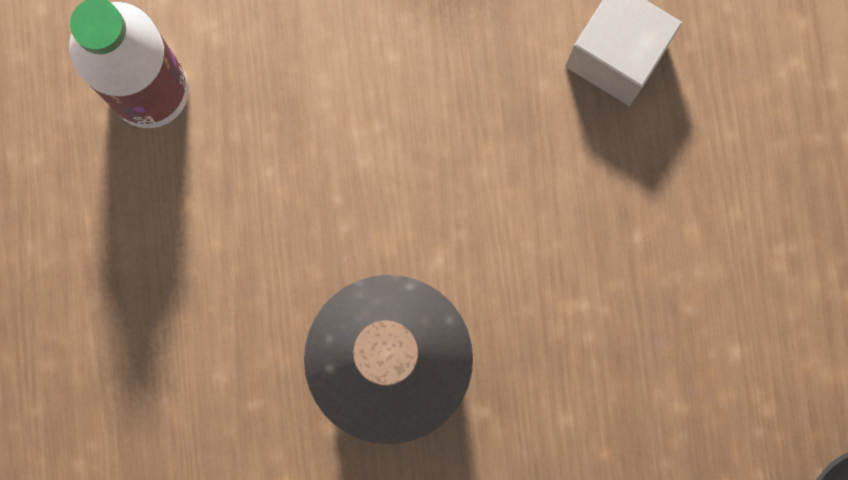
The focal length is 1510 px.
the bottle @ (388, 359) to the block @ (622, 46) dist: 359mm
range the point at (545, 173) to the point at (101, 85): 307mm
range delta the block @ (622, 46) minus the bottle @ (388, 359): 273mm
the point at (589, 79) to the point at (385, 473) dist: 301mm
